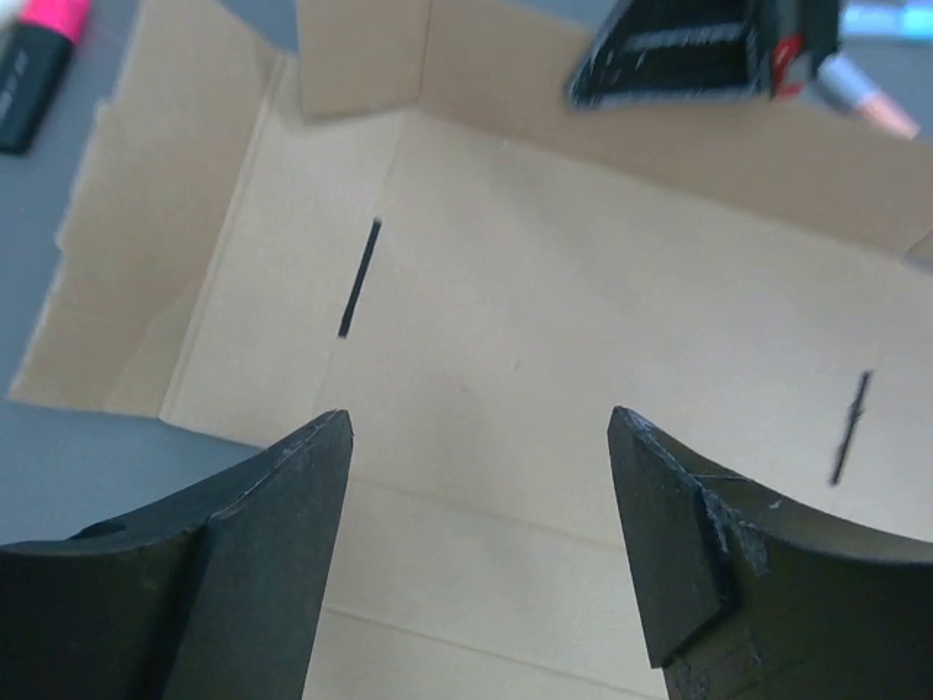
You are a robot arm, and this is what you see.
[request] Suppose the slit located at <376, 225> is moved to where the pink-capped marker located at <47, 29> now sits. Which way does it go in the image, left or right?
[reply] left
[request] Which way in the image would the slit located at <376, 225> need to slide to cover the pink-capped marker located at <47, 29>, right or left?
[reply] left
